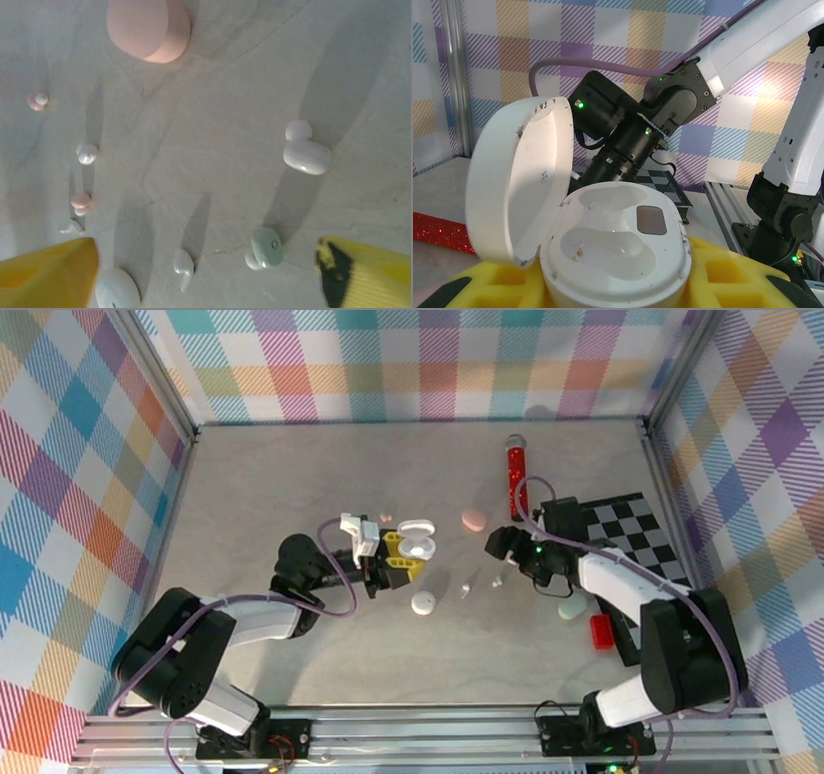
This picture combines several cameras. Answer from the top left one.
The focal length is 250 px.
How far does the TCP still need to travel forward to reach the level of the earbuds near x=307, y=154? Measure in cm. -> 3.7 cm
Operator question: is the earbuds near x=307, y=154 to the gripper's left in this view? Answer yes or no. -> no
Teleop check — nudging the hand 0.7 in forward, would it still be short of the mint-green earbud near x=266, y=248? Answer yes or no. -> yes
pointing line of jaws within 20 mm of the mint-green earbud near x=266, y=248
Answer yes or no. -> no
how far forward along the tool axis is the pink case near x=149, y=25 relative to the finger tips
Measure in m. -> 0.095 m
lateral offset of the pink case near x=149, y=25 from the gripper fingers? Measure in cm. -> 3.3 cm to the left
